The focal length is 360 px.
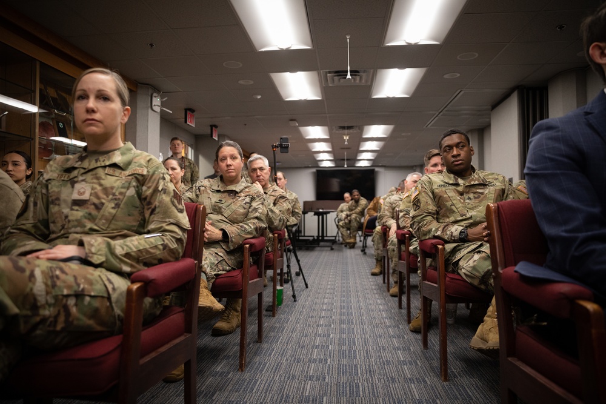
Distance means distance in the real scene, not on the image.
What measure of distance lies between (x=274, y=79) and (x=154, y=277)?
4.90 metres

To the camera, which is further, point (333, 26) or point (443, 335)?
point (333, 26)

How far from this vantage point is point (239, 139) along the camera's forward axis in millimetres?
9727

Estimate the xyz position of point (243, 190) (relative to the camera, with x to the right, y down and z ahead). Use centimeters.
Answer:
(-43, -8, 258)

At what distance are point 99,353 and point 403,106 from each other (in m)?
6.73

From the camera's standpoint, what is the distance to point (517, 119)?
5738 mm

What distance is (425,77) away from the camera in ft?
17.4

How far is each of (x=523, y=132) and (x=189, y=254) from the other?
19.7 feet

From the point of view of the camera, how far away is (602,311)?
0.73 m

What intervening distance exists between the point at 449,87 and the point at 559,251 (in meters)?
5.52

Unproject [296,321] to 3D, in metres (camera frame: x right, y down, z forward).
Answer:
(-0.06, 0.94, 2.81)

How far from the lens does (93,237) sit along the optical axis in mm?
1087

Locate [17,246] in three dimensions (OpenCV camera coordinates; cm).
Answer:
(-90, 14, 113)

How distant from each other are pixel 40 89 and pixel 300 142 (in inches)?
275

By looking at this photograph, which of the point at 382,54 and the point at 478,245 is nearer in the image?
the point at 478,245

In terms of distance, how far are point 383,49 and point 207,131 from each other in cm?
551

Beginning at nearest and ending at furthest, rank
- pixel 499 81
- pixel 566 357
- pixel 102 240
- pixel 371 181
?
pixel 566 357
pixel 102 240
pixel 499 81
pixel 371 181

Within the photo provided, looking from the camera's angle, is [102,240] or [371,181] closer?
[102,240]

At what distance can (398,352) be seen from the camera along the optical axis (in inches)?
84.4

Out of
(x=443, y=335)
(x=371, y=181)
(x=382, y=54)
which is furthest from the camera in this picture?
(x=371, y=181)

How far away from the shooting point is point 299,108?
6902 mm

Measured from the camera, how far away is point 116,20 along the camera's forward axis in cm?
364

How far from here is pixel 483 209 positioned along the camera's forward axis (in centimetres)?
217
